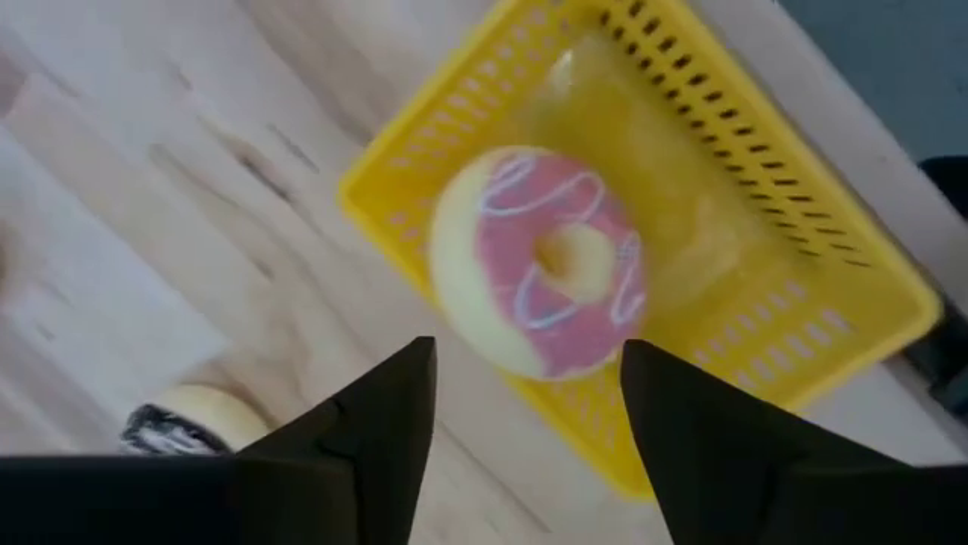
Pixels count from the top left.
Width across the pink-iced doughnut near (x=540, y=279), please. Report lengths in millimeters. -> That'd be about 69 millimeters.
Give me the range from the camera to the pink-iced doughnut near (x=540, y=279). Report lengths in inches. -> Approximately 6.0 inches.
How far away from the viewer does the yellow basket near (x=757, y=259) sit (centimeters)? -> Close to 19.5 centimeters.
